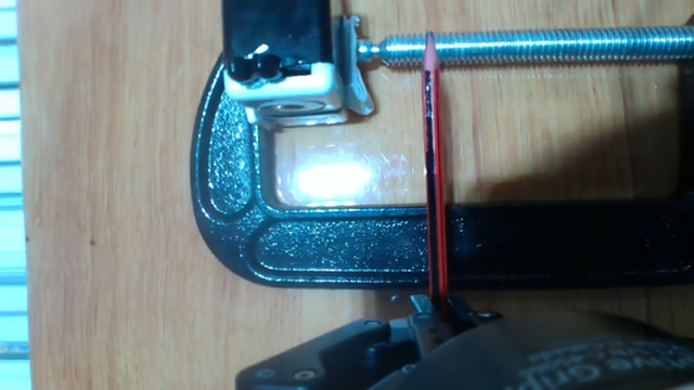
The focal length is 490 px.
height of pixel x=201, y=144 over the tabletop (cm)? It's 1.8 cm up.
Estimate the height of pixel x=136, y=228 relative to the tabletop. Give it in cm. Its height is 0.0 cm.
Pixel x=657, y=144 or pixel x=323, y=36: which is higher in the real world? Pixel x=323, y=36 is higher.
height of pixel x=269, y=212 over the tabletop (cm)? Its height is 1.5 cm.
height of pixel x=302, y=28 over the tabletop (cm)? It's 8.4 cm up.
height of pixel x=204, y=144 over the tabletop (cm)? It's 1.8 cm up.
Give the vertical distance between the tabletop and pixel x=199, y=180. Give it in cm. It's 1.7 cm up.
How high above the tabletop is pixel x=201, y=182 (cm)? Its height is 1.7 cm.
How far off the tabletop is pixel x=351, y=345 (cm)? It's 15.0 cm up.
